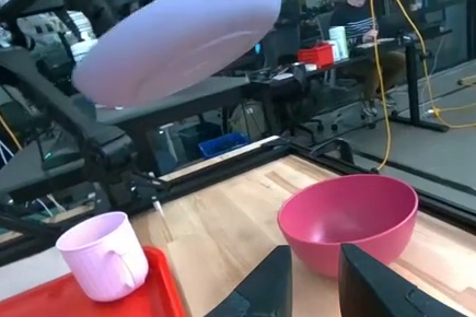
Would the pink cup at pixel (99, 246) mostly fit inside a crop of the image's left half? yes
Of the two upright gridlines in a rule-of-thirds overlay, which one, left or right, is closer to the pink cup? left
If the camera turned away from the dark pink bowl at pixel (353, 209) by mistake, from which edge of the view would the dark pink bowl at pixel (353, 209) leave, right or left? right
